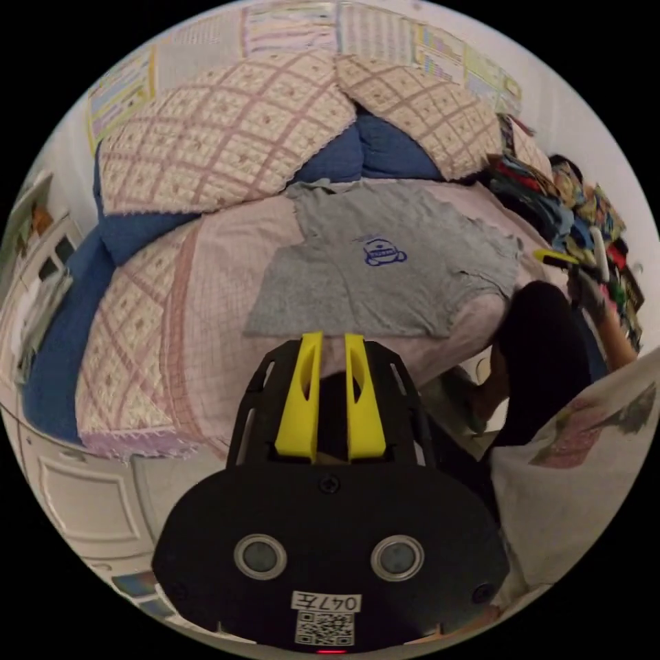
Given the point at x=384, y=289 and the point at x=242, y=436, the farther one from the lens is the point at x=384, y=289.
The distance between the lens and the point at x=223, y=206 is five hundred thirty-one millimetres.
Comparing how far the point at x=266, y=276 and the point at x=451, y=216 are from the camera, the nearer is the point at x=266, y=276.
Measured point to point, the point at x=384, y=289 and the point at x=225, y=436 are three hundred seventy-nine millimetres apart.
The Euclidean distance from the point at x=266, y=276 to the point at x=280, y=298 measures sixty-seven millimetres.
The range from the camera to the point at x=225, y=436 is two hundred seventy-four millimetres.
The segment joining the point at x=451, y=216 and the point at x=242, y=436 has a length of seven hundred thirty millimetres.
Judging by eye, the point at x=280, y=298 is three hundred twenty-seven millimetres from the camera.
